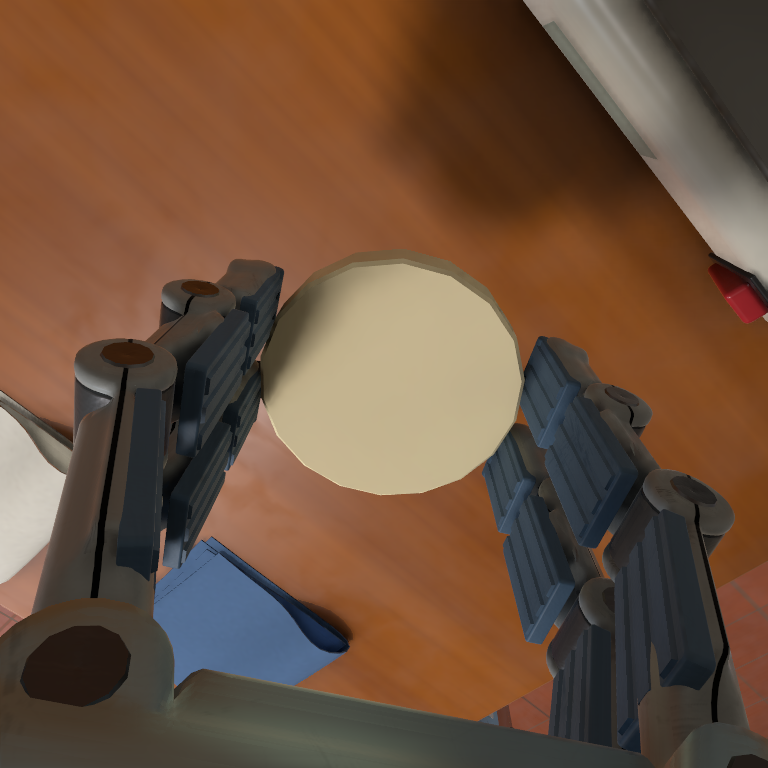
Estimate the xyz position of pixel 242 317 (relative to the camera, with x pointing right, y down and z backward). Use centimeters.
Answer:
(-2.9, -1.3, -11.7)

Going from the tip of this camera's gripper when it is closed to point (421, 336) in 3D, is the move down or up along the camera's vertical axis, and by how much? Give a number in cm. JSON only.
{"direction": "up", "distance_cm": 1.9}

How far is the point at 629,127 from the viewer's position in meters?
0.190

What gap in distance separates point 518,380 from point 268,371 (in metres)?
0.067

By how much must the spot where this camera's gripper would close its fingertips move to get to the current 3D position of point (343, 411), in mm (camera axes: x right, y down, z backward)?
(-13, 1, -11)

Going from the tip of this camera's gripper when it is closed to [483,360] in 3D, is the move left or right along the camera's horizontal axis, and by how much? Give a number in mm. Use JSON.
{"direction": "right", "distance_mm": 24}

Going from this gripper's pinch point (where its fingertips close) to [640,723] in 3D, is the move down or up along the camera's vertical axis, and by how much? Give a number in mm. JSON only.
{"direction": "down", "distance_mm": 35}

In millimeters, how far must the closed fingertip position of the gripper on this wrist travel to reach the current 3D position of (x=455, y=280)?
36

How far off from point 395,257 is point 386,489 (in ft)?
0.226

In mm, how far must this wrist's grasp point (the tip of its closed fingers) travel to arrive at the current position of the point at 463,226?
119

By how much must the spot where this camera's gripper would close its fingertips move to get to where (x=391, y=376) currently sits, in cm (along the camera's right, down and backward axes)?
(0.0, -0.8, -0.6)

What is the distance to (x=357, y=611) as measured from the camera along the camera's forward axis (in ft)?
1.122

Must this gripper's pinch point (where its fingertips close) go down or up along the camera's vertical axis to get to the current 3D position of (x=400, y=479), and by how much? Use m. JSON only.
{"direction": "down", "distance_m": 0.022}

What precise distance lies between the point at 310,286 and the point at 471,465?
0.068 m

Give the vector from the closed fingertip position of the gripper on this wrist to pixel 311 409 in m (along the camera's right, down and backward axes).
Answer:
(-0.022, 0.001, -0.011)

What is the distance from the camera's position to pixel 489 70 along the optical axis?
0.213 m

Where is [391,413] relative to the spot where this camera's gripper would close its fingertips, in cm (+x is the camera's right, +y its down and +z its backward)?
(0.0, 0.2, -1.1)

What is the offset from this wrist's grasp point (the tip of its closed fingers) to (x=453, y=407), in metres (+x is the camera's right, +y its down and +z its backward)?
(0.017, 0.000, -0.010)

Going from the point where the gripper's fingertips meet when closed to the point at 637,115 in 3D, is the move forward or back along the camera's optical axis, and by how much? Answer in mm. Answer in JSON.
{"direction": "forward", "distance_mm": 30}

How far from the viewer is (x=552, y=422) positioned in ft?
0.452
